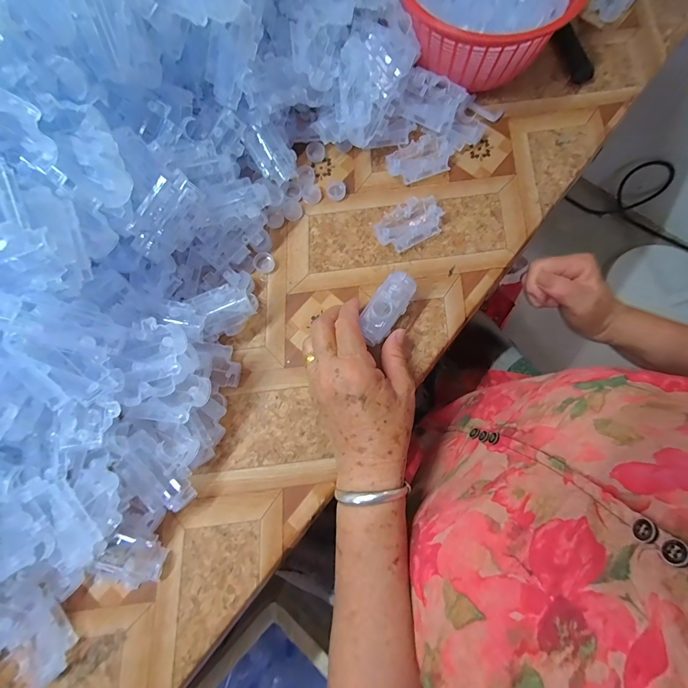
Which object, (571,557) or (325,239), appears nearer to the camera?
(571,557)

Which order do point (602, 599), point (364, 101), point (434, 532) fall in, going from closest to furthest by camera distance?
point (602, 599), point (434, 532), point (364, 101)

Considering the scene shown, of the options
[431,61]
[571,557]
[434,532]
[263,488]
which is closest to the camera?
[571,557]

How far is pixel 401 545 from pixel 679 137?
1.332m

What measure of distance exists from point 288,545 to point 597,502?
22.7 cm

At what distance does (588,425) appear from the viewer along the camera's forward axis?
0.238 m

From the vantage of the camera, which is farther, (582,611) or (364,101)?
(364,101)

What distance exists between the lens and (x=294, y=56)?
1.029 ft

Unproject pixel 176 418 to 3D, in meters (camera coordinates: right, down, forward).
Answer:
(-0.129, 0.058, 0.260)

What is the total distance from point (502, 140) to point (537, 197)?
80 millimetres

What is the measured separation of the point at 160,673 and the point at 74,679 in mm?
65

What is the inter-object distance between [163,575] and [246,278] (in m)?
0.265

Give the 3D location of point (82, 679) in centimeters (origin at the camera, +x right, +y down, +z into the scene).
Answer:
(-20.2, 25.9, 26.0)

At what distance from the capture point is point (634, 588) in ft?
0.501

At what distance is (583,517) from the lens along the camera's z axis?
190 millimetres

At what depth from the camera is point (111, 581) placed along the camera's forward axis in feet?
0.903

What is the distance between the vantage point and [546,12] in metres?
0.342

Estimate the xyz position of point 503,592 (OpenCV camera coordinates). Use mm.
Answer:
(91, 141, 191)

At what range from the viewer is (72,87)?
0.758ft

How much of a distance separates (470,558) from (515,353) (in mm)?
328

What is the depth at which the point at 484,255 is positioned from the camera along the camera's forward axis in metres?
0.342

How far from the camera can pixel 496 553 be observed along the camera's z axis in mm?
208
